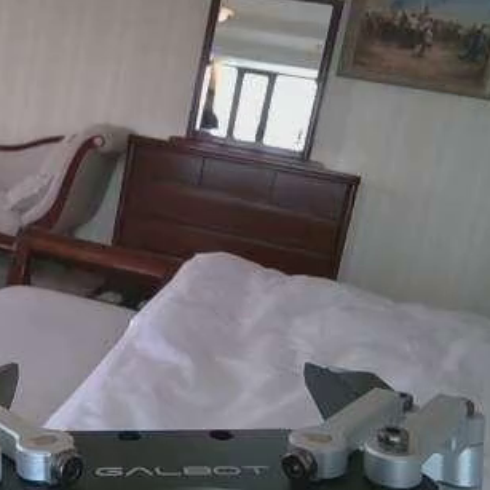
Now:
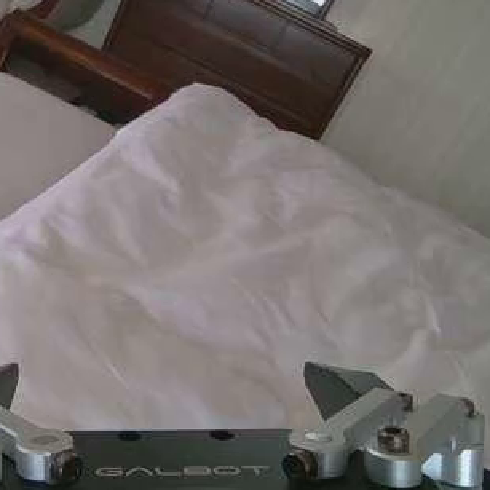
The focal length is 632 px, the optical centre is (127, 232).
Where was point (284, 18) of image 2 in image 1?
[272, 169]
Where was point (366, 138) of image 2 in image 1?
[384, 255]
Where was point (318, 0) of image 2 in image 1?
[299, 144]
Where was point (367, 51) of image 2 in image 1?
[357, 179]
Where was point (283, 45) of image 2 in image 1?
[277, 193]
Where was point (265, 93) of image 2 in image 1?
[274, 239]
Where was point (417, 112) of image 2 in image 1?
[424, 220]
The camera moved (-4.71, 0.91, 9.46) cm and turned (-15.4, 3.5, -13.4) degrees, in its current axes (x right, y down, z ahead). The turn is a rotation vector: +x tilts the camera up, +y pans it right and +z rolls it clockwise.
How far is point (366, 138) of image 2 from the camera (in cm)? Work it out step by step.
In image 1: (384, 255)
Lens distortion: small
With the camera's turn undone = (384, 255) rotated by (15.4, -3.5, 13.4) degrees = (351, 140)
Parallax in x = 351 - 366 = -15 px
Pixels from centre = 351 - 127 = 224 px
Depth = (focal length × move right - pixels from centre × move ahead) / parallax = (632 × (-4.71) - 224 × 9.46) / (-15) = (-2976.72 - 2119.04) / (-15) = -5095.76 / (-15) = 339.7 cm
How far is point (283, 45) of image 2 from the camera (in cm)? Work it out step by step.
In image 1: (277, 193)
Lens distortion: small
With the camera's turn undone = (277, 193) rotated by (15.4, -3.5, 13.4) degrees = (268, 52)
Parallax in x = 268 - 283 = -15 px
Pixels from centre = 268 - 127 = 141 px
Depth = (focal length × move right - pixels from centre × move ahead) / parallax = (632 × (-4.71) - 141 × 9.46) / (-15) = (-2976.72 - 1333.86) / (-15) = -4310.58 / (-15) = 287.4 cm
